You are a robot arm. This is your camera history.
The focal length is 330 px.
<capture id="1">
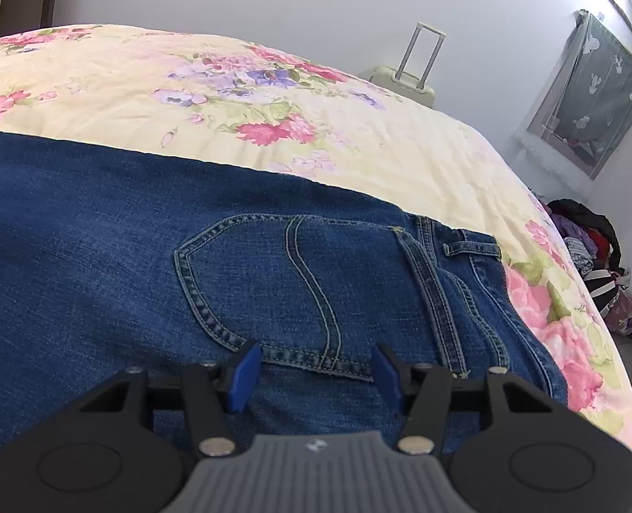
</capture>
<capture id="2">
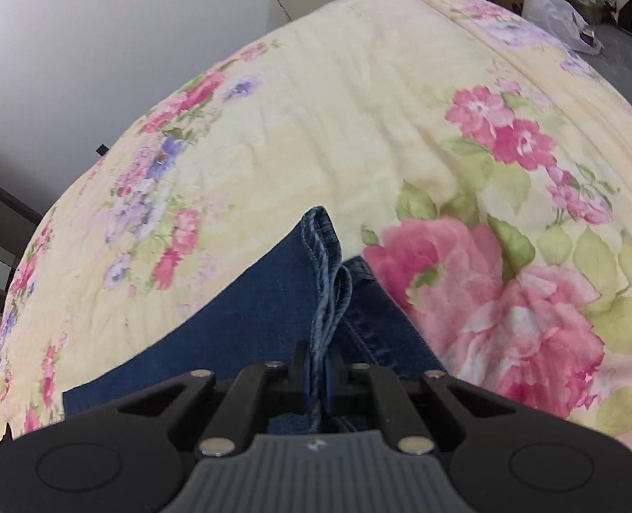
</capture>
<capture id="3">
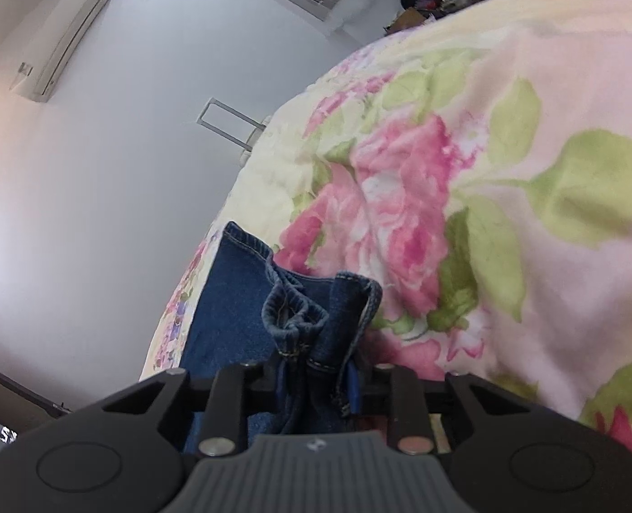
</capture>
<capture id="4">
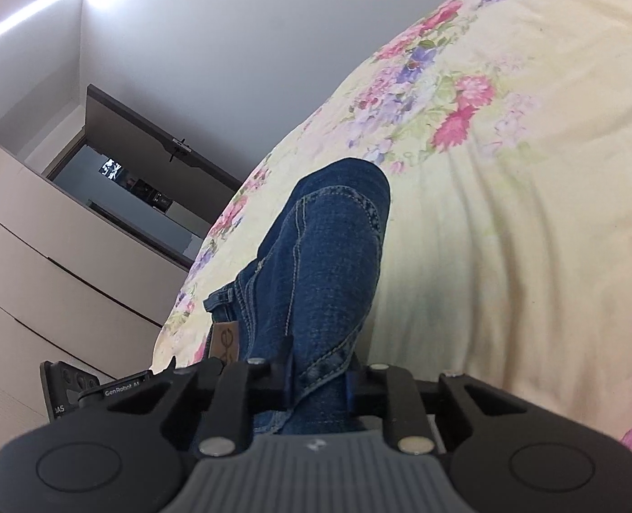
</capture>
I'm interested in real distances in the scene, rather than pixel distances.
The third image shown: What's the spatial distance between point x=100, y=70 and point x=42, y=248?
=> It's about 48.9 inches.
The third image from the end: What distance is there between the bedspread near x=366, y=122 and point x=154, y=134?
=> It's about 22.4 inches.
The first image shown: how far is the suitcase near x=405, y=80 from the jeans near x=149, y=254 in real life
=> Straight line: 73.0 inches.
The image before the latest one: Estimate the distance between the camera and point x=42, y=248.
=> It's roughly 69.2 inches from the lens.
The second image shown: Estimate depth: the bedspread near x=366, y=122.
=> Around 14.7 inches.
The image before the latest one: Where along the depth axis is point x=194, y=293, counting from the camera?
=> Depth: 26.0 inches.
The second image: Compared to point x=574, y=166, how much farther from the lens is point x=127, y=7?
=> by 39.3 inches
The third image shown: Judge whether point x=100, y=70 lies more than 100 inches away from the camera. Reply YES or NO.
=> NO
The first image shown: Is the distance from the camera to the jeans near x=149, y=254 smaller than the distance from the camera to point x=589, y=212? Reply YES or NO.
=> YES
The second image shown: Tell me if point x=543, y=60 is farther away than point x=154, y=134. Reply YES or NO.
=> NO
